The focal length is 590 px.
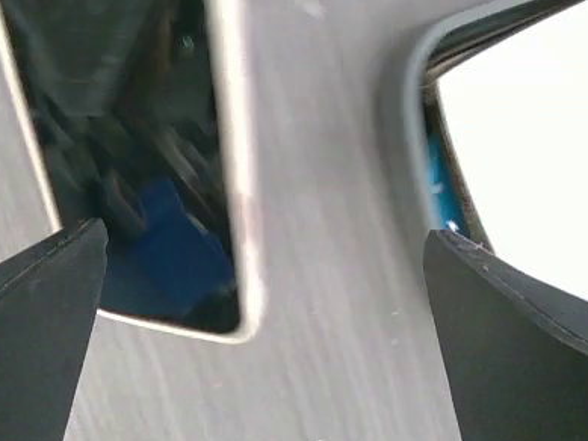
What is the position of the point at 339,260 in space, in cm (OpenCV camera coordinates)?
(3.2, 2.8, 43.2)

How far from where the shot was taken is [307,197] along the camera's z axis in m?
0.417

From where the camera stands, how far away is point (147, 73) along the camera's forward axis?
167 mm

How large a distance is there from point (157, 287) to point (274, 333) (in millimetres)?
204

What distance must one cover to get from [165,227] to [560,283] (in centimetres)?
33.8

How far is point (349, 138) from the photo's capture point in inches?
16.91

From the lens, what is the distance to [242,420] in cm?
40.6

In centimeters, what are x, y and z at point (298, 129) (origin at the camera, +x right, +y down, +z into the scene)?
(0.3, -6.4, 41.1)

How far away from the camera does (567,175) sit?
17.46 inches

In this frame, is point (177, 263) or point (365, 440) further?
point (365, 440)

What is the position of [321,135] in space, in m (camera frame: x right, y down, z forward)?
(0.019, -0.061, 0.419)

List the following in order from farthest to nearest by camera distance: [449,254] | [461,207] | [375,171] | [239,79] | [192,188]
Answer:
[375,171] → [461,207] → [192,188] → [239,79] → [449,254]

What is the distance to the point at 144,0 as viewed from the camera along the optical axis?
14.5 cm

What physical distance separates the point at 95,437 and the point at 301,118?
24.2 centimetres

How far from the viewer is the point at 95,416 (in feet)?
1.189

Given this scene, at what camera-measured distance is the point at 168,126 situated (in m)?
0.176

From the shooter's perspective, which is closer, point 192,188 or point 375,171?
point 192,188

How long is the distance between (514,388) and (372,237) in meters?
0.345

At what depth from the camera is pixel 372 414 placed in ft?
1.488

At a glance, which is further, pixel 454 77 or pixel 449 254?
pixel 454 77

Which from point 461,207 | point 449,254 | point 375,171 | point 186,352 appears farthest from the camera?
point 375,171

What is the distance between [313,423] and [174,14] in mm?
344

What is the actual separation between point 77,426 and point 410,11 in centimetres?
36.9
